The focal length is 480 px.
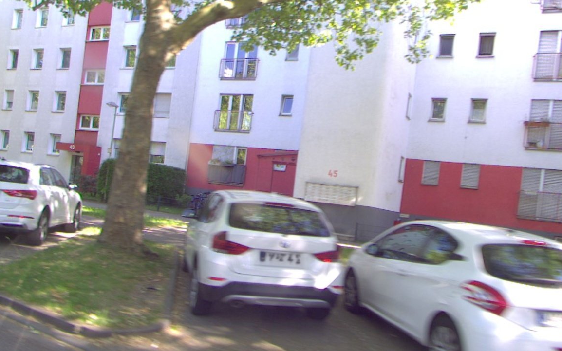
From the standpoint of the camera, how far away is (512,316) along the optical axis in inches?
157

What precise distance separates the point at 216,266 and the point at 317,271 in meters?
1.17

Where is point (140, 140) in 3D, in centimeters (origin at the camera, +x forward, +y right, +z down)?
(808, -230, -54)

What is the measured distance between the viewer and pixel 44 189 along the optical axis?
999cm

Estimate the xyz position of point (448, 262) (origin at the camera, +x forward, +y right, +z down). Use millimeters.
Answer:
(4778, 1713, 853)

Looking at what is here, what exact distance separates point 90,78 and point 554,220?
2827 centimetres

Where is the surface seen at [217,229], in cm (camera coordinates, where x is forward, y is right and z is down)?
(551, -71, 59)

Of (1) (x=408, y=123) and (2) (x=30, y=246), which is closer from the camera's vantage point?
(2) (x=30, y=246)

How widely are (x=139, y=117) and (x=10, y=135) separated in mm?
31286

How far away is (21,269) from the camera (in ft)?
22.5

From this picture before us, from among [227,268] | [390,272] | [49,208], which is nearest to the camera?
[227,268]

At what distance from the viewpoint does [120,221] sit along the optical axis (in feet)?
26.4

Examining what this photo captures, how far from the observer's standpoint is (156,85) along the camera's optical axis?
8219 millimetres

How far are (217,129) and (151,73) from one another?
18891 mm

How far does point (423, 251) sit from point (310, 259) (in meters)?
1.28

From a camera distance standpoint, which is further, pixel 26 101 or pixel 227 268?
pixel 26 101

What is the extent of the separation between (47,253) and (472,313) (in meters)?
6.91

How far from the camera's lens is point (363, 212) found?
18.1 m

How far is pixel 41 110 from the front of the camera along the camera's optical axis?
1314 inches

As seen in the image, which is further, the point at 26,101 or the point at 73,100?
the point at 26,101

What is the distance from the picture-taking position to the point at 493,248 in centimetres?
440

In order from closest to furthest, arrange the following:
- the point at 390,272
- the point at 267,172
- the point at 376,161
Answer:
the point at 390,272
the point at 376,161
the point at 267,172

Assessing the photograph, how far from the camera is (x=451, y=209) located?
68.0ft
